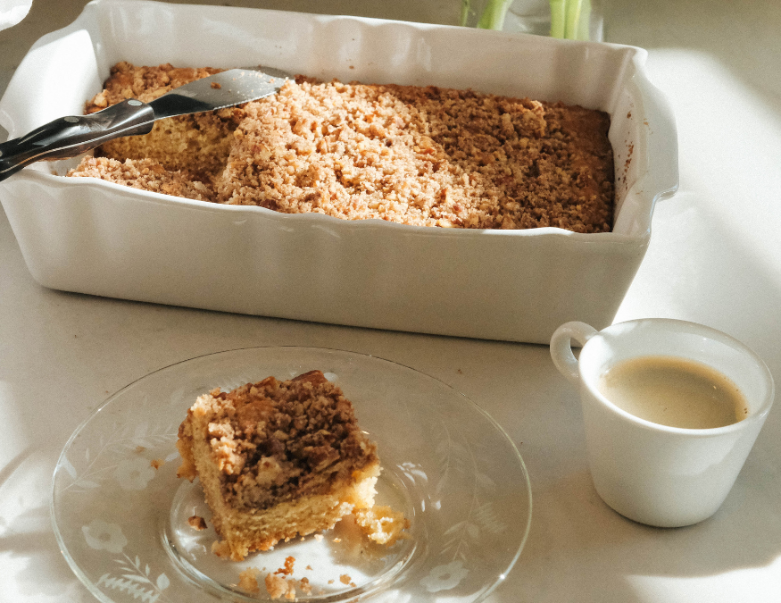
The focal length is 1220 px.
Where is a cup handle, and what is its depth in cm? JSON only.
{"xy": [566, 347], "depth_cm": 52.1}
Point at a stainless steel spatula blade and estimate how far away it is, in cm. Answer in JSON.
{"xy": [219, 92], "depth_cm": 65.8}
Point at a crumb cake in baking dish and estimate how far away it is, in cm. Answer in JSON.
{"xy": [372, 152], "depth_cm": 62.5}
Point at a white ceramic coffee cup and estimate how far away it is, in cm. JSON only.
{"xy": [652, 448], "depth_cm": 47.0}
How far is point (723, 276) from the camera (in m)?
0.655
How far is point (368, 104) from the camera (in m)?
0.680
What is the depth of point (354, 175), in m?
0.609
